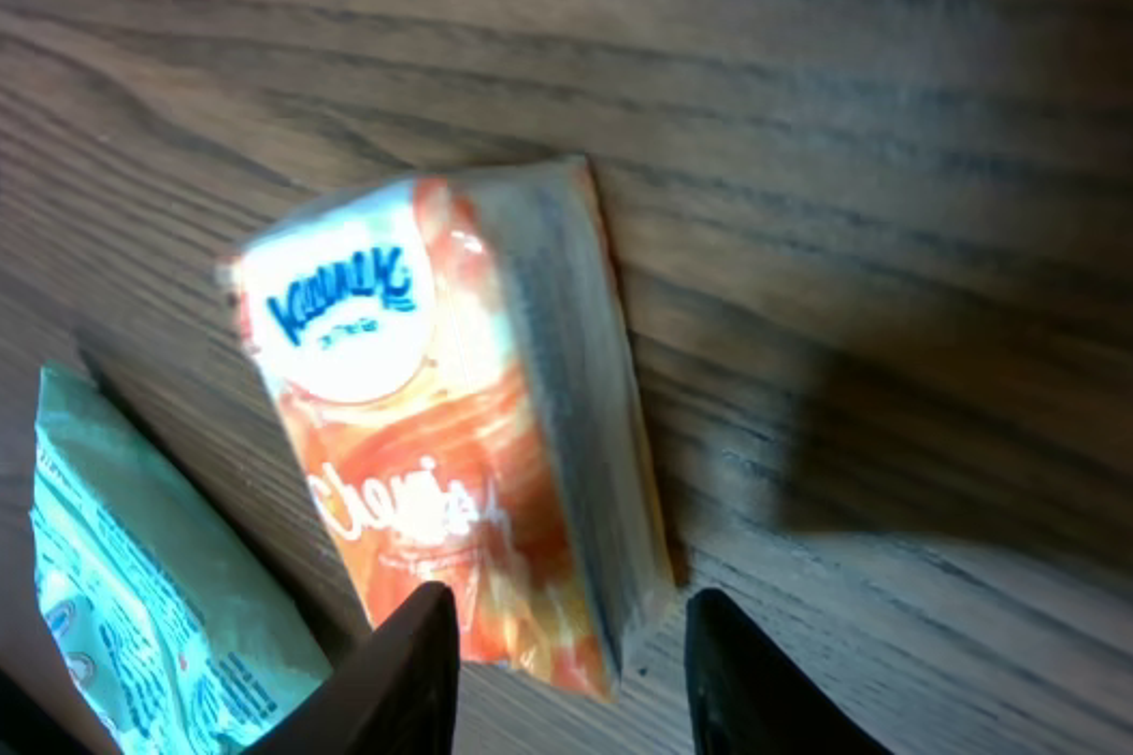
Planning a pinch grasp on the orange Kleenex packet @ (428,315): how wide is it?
I'd say 2.1 inches.
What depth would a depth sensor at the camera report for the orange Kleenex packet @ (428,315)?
3.4 inches or so.
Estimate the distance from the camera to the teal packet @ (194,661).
It's roughly 6.4 inches from the lens.
